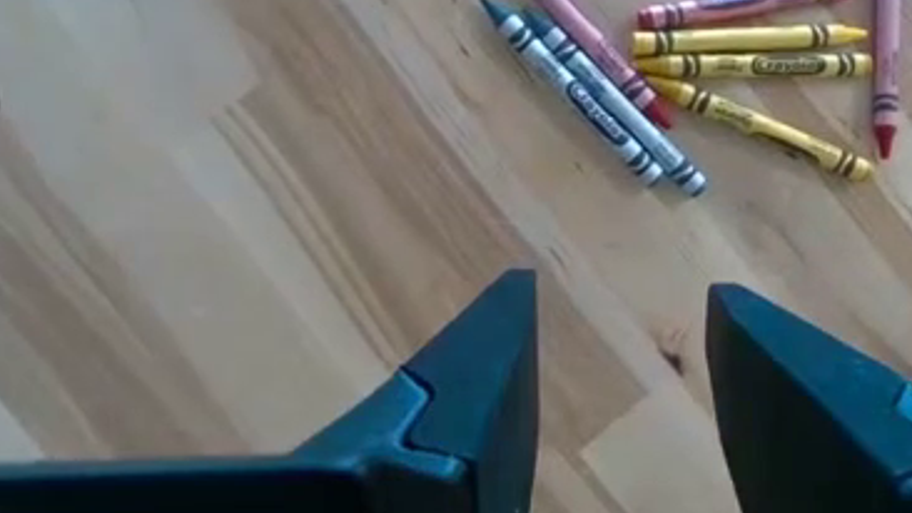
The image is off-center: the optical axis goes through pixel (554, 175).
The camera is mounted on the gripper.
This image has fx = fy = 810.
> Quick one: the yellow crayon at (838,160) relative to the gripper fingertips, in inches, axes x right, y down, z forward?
[3.6, -0.9, 7.6]
